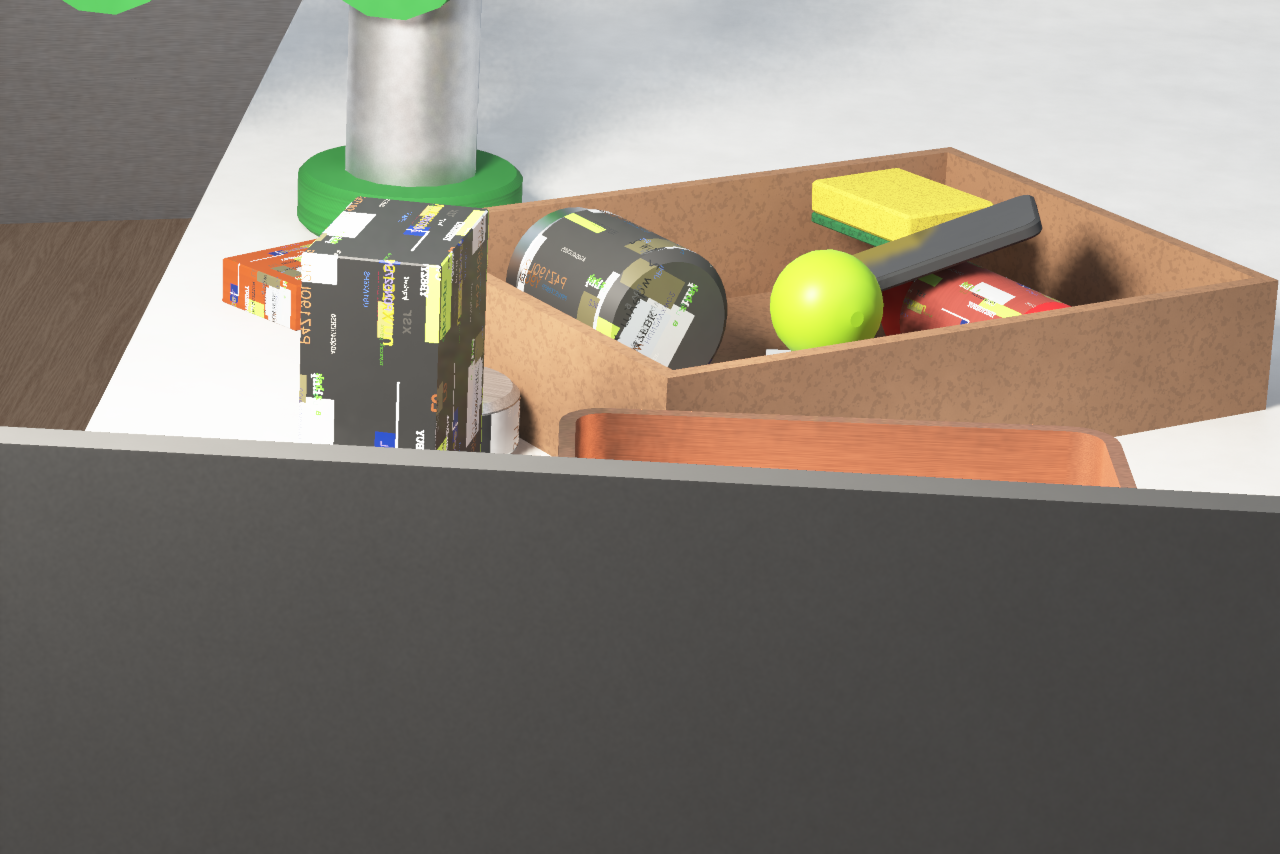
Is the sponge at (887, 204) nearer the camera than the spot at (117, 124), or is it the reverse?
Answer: sponge at (887, 204)
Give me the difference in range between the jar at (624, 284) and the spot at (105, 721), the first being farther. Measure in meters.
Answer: 0.53
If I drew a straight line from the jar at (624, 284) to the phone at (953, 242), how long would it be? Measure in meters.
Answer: 0.20
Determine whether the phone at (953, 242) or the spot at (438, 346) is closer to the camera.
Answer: spot at (438, 346)
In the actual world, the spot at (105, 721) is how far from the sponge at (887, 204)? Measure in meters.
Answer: 0.81
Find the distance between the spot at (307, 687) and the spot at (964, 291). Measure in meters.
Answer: 0.70
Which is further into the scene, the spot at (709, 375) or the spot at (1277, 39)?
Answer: spot at (1277, 39)
